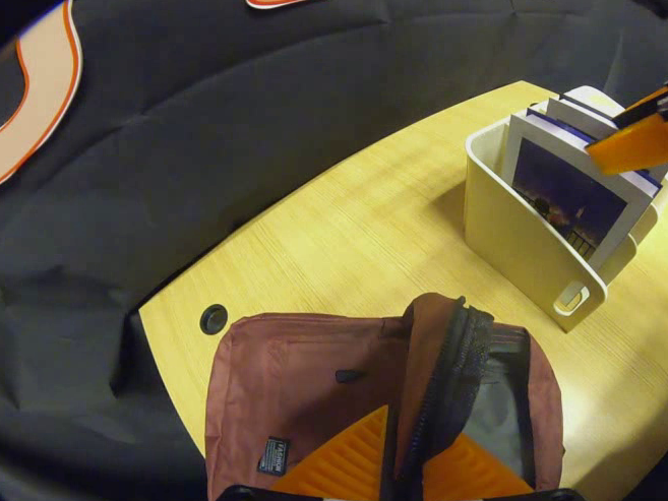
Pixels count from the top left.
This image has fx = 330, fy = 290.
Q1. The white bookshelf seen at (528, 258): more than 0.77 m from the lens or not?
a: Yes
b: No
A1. b

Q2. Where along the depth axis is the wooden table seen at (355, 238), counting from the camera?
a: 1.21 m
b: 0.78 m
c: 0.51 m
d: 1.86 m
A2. c

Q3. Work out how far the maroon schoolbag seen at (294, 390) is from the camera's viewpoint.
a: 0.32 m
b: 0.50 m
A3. a

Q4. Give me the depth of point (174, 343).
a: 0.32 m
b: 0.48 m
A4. b

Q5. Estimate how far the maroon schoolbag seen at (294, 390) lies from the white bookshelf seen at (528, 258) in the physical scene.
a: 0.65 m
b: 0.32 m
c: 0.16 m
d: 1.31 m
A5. b

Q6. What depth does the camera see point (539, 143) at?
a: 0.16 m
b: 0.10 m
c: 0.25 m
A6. c

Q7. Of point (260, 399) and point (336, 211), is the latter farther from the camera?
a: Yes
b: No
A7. a

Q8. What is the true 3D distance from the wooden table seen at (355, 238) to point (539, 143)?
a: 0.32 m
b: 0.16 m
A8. a

